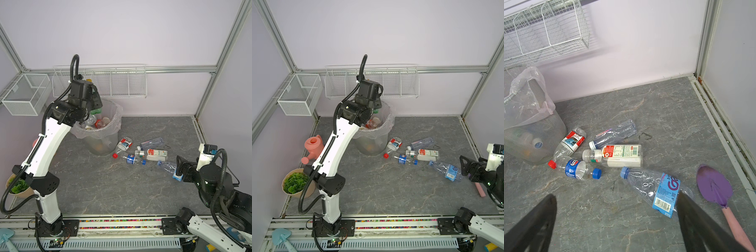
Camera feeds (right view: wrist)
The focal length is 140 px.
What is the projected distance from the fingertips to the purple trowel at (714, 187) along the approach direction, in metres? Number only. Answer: 0.184
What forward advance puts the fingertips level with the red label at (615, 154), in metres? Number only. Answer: 0.293
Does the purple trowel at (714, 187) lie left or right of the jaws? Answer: right
